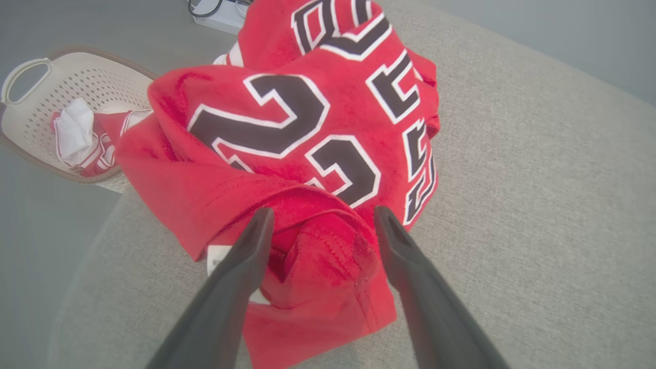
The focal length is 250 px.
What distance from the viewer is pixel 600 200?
210 millimetres

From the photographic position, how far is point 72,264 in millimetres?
163

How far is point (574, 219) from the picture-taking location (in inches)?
7.88

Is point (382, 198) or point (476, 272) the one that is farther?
point (476, 272)

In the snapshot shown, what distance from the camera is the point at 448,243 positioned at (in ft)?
0.59

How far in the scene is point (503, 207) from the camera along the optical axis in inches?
7.69

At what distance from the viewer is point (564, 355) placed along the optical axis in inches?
6.49

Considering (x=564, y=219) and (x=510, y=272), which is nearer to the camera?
(x=510, y=272)

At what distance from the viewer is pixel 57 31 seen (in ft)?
2.21

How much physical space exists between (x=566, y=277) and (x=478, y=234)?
7.6cm

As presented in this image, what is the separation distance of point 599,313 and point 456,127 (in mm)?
179

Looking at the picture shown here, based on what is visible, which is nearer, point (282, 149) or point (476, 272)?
point (282, 149)

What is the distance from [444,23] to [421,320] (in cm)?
33.4

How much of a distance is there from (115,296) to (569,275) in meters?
0.32

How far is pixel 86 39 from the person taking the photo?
2.220 ft

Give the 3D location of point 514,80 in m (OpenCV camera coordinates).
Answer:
(0.194, -0.123, 0.255)

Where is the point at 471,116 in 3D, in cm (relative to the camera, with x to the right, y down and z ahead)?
(12.9, -7.4, 22.5)

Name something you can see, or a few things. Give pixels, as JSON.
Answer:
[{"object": "pale basket", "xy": [36, 107]}]
